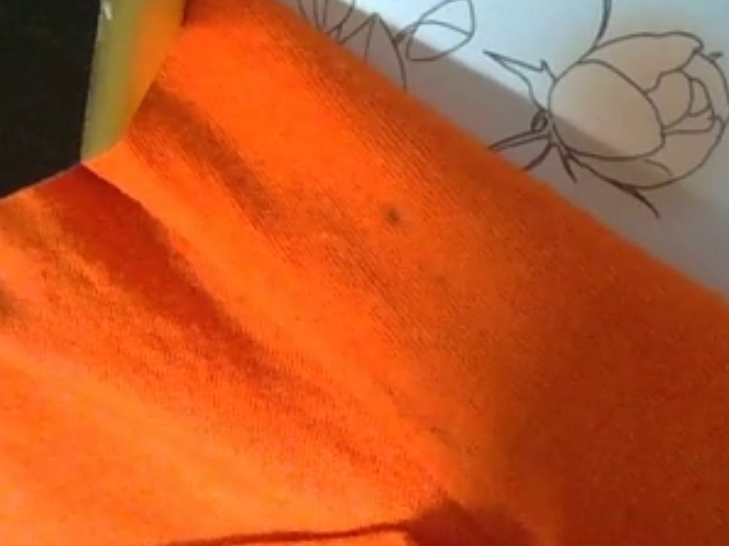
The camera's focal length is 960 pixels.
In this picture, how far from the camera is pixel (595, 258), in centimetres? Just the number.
10
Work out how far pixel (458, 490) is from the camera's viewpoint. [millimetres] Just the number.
106
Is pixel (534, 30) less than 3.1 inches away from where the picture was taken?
no
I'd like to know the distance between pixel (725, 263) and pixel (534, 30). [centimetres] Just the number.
3
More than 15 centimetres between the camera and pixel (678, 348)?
no
